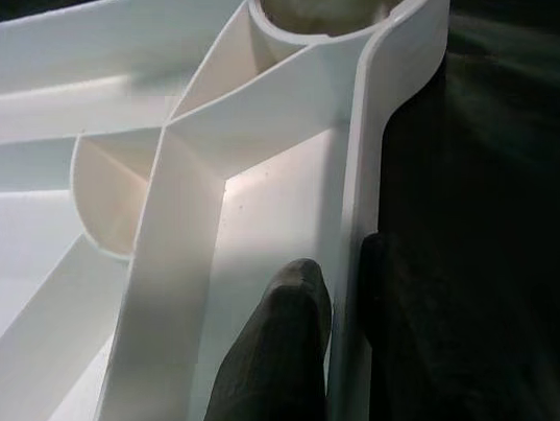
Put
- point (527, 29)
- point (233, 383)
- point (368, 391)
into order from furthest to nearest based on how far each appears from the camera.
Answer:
point (527, 29) → point (368, 391) → point (233, 383)

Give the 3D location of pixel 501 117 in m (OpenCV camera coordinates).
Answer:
(0.063, -0.027, 0.117)

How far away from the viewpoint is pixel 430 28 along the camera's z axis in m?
0.12

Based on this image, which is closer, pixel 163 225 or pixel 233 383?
pixel 233 383

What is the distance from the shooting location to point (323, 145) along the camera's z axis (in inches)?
5.49

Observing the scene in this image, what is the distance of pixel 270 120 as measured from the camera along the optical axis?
136mm

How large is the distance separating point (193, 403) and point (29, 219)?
0.12 m

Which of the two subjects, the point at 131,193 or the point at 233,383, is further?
the point at 131,193

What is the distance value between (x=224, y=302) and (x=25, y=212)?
0.12m

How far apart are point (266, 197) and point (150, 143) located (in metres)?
0.04

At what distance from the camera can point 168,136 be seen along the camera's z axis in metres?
0.14

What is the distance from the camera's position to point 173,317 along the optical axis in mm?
127

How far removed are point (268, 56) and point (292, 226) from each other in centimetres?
6.0

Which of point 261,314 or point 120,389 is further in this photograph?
point 120,389

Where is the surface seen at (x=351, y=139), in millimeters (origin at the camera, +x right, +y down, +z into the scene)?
(18, -18, 103)

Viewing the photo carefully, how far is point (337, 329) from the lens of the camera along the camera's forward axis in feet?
0.27

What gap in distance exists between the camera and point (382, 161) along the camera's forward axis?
4.97 inches

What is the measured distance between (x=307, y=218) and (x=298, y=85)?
4.1 cm

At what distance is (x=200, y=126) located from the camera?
0.14 meters

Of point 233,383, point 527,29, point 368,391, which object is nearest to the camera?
point 233,383

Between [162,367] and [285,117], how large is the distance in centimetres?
8.3

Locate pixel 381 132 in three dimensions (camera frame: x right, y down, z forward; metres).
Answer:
(0.030, -0.023, 0.121)

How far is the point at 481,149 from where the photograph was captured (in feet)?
0.38
